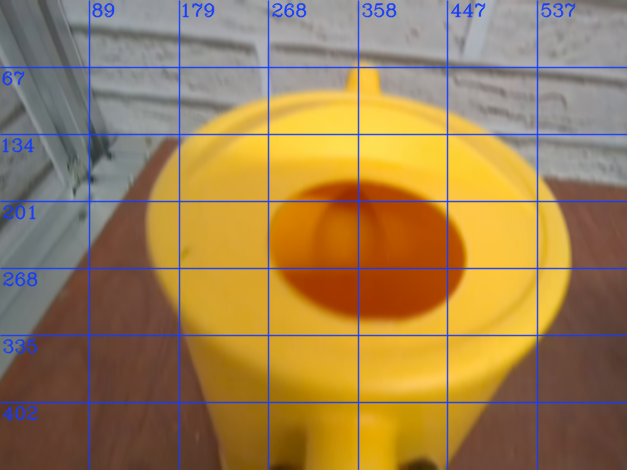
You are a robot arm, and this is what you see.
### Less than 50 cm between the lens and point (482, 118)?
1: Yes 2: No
1

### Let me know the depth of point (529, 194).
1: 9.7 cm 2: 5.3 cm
1

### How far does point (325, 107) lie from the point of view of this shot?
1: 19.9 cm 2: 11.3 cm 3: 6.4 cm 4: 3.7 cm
2

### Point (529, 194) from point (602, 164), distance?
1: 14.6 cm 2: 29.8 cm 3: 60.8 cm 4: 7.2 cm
2

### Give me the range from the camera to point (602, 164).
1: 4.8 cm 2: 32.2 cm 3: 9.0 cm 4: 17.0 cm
2

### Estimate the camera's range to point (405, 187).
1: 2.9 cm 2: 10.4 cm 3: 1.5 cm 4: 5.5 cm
2

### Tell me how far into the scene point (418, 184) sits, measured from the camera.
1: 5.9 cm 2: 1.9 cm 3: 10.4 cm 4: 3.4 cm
3

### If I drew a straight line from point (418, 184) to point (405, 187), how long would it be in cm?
0.4 cm

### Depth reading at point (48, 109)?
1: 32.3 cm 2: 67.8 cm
1

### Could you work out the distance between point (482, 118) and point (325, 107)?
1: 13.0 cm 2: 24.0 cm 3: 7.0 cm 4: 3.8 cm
2

